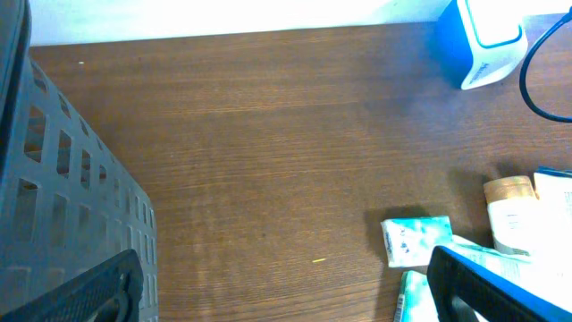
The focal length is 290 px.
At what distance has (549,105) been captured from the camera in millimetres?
447

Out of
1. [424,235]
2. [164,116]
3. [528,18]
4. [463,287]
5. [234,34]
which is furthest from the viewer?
[528,18]

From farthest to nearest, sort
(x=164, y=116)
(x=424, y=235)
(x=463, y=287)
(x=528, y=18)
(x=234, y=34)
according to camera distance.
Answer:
(x=528, y=18)
(x=234, y=34)
(x=164, y=116)
(x=424, y=235)
(x=463, y=287)

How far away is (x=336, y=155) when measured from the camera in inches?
15.84

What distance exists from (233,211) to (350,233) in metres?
0.150

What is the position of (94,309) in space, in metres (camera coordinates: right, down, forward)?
(-0.050, 0.038, 0.074)

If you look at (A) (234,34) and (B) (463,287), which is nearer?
(B) (463,287)

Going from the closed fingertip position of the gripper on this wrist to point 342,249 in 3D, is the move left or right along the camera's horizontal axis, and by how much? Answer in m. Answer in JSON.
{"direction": "right", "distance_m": 0.069}

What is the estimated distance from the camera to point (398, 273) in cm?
34.7

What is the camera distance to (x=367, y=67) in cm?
46.0

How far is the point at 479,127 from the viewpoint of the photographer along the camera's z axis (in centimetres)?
42.7

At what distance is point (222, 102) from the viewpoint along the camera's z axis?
0.427 metres

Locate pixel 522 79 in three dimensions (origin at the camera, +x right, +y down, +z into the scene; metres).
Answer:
(0.374, -0.132, 0.456)

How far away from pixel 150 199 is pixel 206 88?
0.181m

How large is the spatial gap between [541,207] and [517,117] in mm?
165

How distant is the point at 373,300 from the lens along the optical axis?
335 mm

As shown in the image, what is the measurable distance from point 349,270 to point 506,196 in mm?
208

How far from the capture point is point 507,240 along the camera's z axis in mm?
341

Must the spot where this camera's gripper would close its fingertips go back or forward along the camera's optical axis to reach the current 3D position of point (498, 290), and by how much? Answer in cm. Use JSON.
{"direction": "back", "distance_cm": 2.9}

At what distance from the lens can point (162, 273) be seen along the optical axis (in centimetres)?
33.8

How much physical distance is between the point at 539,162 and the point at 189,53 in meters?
0.544

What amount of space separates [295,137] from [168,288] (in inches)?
9.68

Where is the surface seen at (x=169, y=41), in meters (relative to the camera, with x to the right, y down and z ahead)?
(-0.190, -0.195, 0.466)

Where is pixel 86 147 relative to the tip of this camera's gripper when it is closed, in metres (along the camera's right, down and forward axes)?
(-0.125, -0.043, 0.086)

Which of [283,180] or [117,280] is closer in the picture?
[117,280]

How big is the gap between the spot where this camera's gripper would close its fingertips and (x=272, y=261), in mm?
265

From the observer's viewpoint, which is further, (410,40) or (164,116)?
(410,40)
